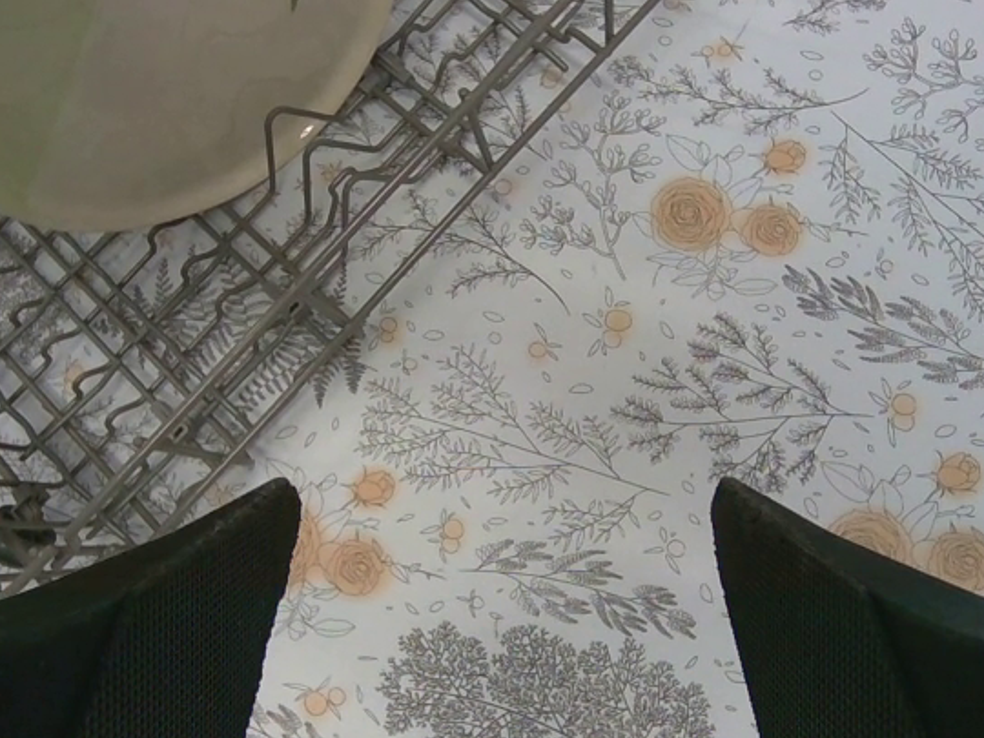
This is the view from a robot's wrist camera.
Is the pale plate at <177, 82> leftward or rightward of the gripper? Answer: left
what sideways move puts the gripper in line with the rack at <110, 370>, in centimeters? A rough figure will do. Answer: left 21 centimeters
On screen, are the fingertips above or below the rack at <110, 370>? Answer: below
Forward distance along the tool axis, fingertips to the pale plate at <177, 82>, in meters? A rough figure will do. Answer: 0.25 meters
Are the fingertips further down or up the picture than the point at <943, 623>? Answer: up
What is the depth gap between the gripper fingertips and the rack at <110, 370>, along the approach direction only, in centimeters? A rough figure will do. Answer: 18 centimeters
